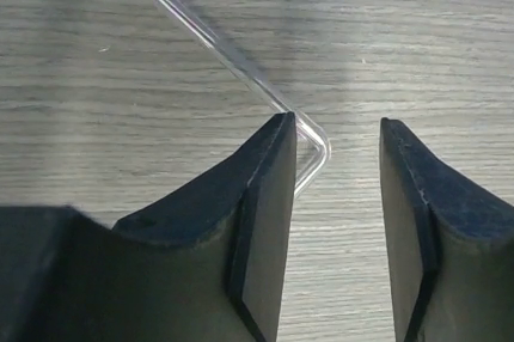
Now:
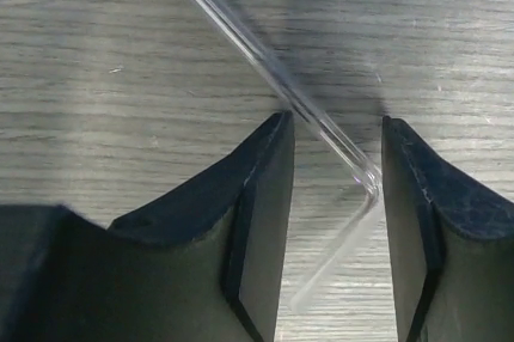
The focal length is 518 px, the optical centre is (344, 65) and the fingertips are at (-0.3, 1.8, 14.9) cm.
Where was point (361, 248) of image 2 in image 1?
[307, 196]
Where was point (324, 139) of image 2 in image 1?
[272, 104]
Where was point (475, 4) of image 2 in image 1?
out of view
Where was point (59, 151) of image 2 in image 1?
[53, 119]
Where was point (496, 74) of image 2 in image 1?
[407, 49]
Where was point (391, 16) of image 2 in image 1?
[324, 4]
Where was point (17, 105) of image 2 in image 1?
[19, 80]
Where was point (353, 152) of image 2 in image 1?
[298, 115]
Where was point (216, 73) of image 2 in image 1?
[186, 51]
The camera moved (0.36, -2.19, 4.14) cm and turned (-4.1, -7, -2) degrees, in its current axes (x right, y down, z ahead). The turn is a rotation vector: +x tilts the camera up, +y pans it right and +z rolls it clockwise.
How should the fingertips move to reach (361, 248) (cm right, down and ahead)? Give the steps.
Match in image 1: (307, 196)
Lens distortion: small
With the camera's turn undone = (307, 196) rotated by (4.1, 7, 2) degrees = (367, 157)
Parallax in y = 157 − 248 = -91 px
Pixels from centre = 157 − 65 = 92 px
Depth = (focal length × move down − pixels from centre × move ahead) ÷ parallax = (518 × (-2.19) − 92 × 4.14) ÷ (-91) = (-1134.42 − 380.88) ÷ (-91) = -1515.3 ÷ (-91) = 16.7 cm
Right of the camera = (x − centre x) × depth ÷ focal length = (361 − 344) × 16.7 ÷ 518 = 0.5 cm
Down from the camera = (y − centre y) × depth ÷ focal length = (248 − 65) × 16.7 ÷ 518 = 5.9 cm
Offset = (right, down, depth) − fingertips = (0.5, 5.9, 16.7) − (-0.3, 1.8, 14.9) = (0.8, 4.1, 1.8) cm
Between the fingers? no
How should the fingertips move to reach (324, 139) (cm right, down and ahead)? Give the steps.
Match in image 1: (272, 104)
Lens distortion: small
With the camera's turn undone = (272, 104) rotated by (4.1, 7, 2) degrees = (335, 65)
Parallax in y = 65 − 139 = -74 px
Pixels from centre = 65 − 65 = 0 px
Depth = (focal length × move down − pixels from centre × move ahead) ÷ parallax = (518 × (-2.19) − 0 × 4.14) ÷ (-74) = (-1134.42 − 0) ÷ (-74) = -1134.42 ÷ (-74) = 15.3 cm
Right of the camera = (x − centre x) × depth ÷ focal length = (324 − 344) × 15.3 ÷ 518 = -0.6 cm
Down from the camera = (y − centre y) × depth ÷ focal length = (139 − 65) × 15.3 ÷ 518 = 2.2 cm
Offset = (right, down, depth) − fingertips = (-0.6, 2.2, 15.3) − (-0.3, 1.8, 14.9) = (-0.3, 0.4, 0.4) cm
Between the fingers? yes
